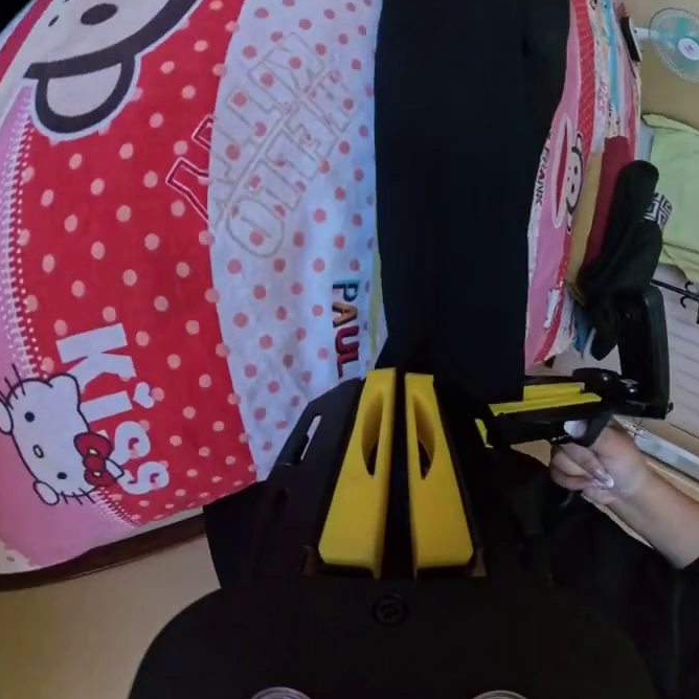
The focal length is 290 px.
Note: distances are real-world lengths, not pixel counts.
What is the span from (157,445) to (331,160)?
7.40 inches

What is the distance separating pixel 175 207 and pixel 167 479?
152mm

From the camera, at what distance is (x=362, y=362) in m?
0.217

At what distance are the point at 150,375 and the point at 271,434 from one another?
0.087 metres

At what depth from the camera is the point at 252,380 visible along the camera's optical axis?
17.2 cm

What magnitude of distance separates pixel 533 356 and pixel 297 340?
1.494 ft

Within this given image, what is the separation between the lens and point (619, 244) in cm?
35.5

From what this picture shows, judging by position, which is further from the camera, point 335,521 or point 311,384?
point 311,384

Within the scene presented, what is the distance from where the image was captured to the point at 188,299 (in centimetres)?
13.8

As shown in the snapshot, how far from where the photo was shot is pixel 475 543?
54 mm

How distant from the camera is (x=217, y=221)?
13.4 cm

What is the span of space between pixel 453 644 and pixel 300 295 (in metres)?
0.170

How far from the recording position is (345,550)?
58 mm

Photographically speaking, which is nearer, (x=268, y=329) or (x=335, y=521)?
(x=335, y=521)

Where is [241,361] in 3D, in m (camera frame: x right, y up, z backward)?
(-0.062, -0.006, -0.164)

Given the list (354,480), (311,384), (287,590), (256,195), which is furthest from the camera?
(311,384)

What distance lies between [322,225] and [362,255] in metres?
0.034

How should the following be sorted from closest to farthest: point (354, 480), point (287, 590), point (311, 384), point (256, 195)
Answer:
point (287, 590) < point (354, 480) < point (256, 195) < point (311, 384)

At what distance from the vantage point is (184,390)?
0.150m

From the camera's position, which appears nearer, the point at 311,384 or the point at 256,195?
the point at 256,195

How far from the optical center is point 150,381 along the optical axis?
13.7 centimetres

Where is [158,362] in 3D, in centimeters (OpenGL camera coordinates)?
(-9.9, -0.4, -13.8)

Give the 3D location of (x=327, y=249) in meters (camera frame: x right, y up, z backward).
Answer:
(-0.015, 0.060, -0.173)
